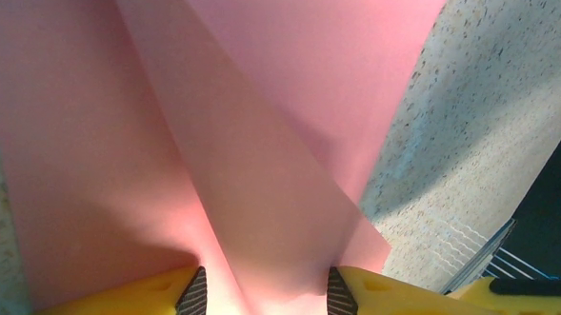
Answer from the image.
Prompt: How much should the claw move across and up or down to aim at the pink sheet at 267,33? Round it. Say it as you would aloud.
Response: zero centimetres right; six centimetres up

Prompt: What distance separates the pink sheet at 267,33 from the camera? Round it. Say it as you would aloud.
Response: seven centimetres

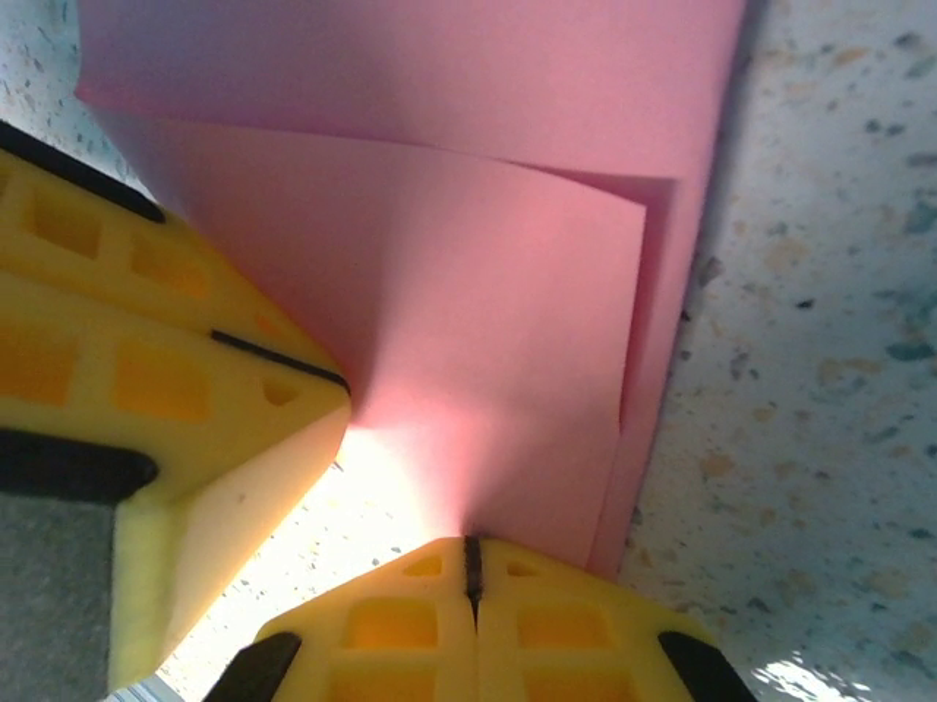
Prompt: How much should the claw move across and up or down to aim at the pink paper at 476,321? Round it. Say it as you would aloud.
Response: zero centimetres left; four centimetres up

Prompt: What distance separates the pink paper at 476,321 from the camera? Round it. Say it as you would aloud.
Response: seven centimetres

